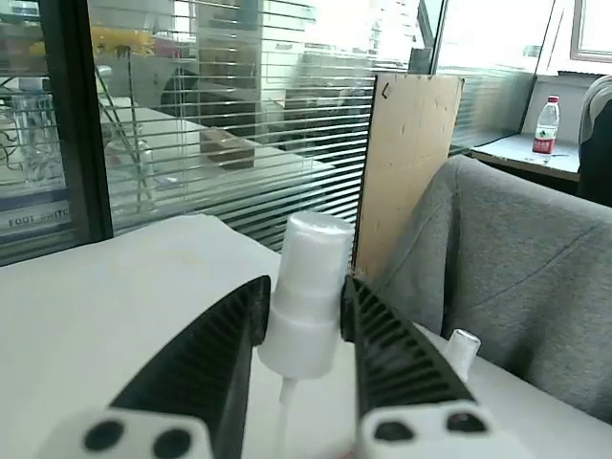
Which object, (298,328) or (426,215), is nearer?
(298,328)

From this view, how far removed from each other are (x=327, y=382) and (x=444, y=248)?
0.223m

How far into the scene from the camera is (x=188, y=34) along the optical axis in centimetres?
71.7

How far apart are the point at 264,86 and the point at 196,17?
18.9 cm

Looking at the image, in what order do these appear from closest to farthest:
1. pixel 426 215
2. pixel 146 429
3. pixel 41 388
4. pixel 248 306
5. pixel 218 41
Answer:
pixel 146 429 < pixel 248 306 < pixel 41 388 < pixel 426 215 < pixel 218 41

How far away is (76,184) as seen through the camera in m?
0.658

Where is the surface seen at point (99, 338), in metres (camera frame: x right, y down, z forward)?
(-0.240, 0.119, 0.477)

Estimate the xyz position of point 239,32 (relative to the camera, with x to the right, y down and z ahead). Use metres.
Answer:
(-0.141, -0.355, 0.782)

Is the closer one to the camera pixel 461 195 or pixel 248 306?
pixel 248 306

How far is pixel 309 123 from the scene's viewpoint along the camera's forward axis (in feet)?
3.281

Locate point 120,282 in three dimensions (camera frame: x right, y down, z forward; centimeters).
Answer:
(-26.5, 7.1, 58.2)

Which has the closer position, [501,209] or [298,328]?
[298,328]

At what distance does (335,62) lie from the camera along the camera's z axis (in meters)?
0.975

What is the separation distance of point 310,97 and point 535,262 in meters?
0.648

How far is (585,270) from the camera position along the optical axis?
0.435 m

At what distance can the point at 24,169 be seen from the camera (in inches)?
24.56

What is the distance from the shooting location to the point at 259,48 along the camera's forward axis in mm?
822

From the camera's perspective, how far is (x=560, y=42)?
5.882 ft

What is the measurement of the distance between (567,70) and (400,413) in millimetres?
2125

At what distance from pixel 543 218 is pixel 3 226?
2.362 ft

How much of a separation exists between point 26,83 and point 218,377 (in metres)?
0.662

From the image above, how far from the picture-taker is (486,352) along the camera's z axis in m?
0.545

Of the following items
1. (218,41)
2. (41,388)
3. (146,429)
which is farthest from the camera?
(218,41)
